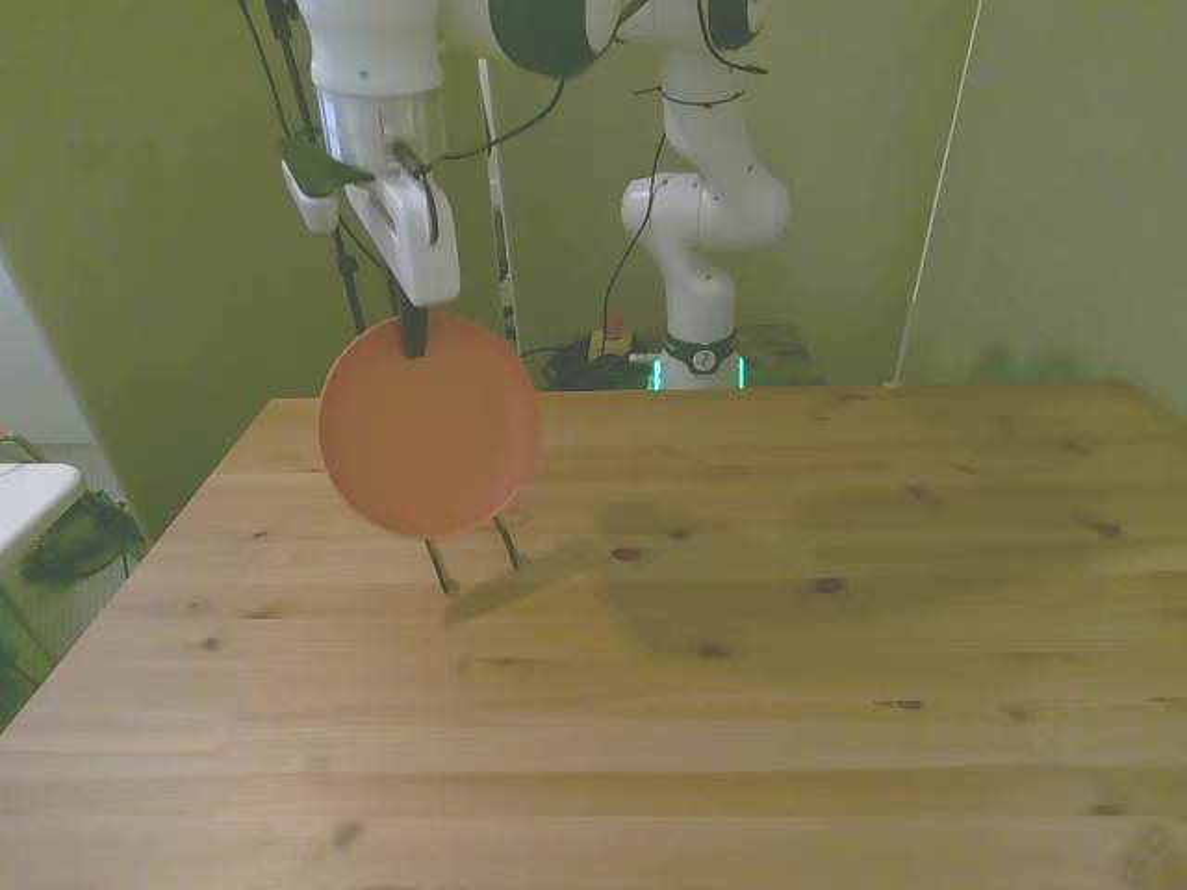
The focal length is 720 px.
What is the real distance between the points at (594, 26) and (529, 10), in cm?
4.6
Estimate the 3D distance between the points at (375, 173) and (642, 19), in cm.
46.6
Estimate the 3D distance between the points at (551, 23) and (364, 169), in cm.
16.0
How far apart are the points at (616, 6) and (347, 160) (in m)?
0.210
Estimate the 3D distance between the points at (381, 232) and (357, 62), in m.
0.116
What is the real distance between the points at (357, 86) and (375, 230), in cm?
11.2
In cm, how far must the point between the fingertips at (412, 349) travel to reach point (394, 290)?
6.8
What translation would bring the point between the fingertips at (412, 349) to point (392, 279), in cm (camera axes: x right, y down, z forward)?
-0.1, -4.8, -5.9
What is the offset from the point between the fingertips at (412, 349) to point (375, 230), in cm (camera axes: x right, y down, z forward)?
-0.6, -7.8, -8.7
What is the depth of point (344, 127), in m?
0.476
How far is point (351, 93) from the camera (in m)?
0.466
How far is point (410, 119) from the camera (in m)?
0.480
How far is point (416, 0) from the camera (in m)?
0.444
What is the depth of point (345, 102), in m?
0.465
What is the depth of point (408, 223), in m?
0.468
